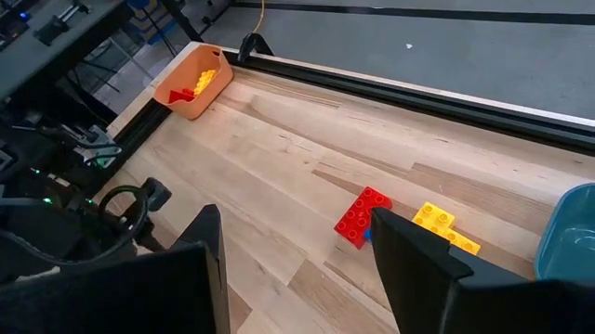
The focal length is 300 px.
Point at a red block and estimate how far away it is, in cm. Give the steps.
Pixel: (351, 225)
Edge pixels: (347, 237), (381, 194)
Size in the image = √((381 - 347)² + (237 - 194)²) = 55 px
Actual size ≈ 6.2 cm
Distance from the camera = focal length × actual size / size in the image = 300 × 6.2 / 55 = 33.8 cm
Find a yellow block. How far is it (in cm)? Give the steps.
Pixel: (432, 218)
Edge pixels: (419, 210), (449, 227)
Size in the image = √((449 - 419)² + (227 - 210)²) = 34 px
Actual size ≈ 3.2 cm
Distance from the camera = focal length × actual size / size in the image = 300 × 3.2 / 34 = 28.2 cm
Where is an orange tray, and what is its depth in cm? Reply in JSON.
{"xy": [205, 59], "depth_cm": 65.0}
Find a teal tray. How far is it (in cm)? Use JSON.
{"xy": [564, 258], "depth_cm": 24.7}
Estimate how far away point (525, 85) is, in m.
1.314
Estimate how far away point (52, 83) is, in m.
0.797
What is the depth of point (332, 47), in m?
2.030
